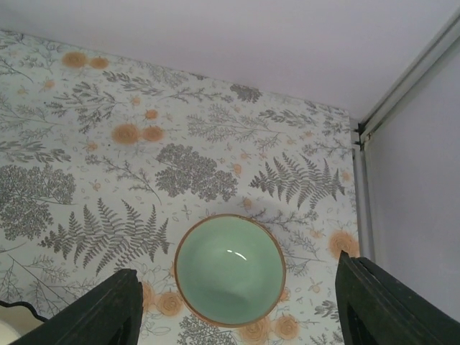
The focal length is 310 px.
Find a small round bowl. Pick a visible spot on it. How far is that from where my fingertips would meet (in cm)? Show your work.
Where the fingertips would meet: pixel (237, 285), depth ≈ 9.5 cm
Small round bowl: pixel (228, 266), depth ≈ 37.1 cm
Ahead = object depth - fingertip depth = 37.1 - 9.5 = 27.6 cm
Right of the fingertips ≈ -0.5 cm
Down from the fingertips ≈ 7.6 cm
Total distance = √(ahead² + right² + down²) = √(27.6² + (-0.5)² + 7.6²) = 28.6 cm
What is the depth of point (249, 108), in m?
0.543
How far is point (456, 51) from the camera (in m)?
0.415
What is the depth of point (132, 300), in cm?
8.7
